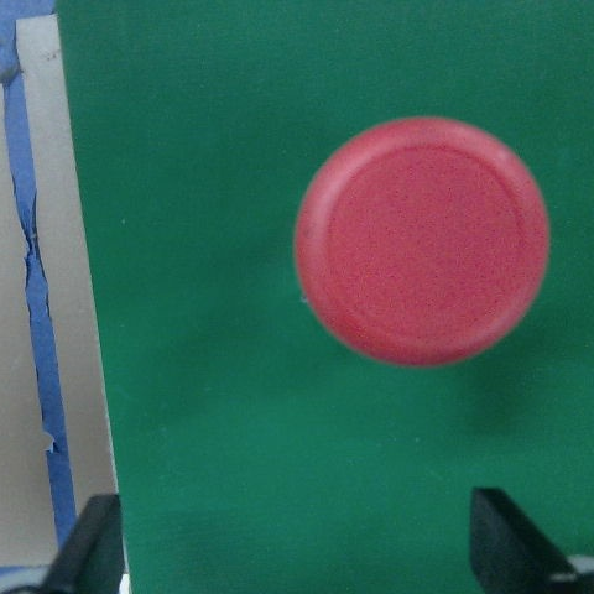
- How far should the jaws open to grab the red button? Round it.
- 2 inches
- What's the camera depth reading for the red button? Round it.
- 5 inches
